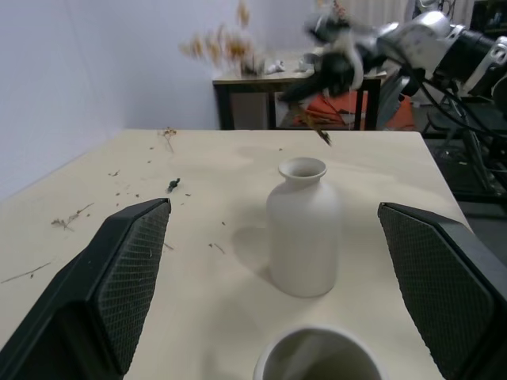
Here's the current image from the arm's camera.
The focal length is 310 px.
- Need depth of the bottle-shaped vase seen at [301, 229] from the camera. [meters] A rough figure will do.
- 0.28 m
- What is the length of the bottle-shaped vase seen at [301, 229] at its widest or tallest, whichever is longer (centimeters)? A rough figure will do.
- 14 cm
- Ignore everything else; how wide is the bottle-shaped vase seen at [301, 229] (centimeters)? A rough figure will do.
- 7 cm
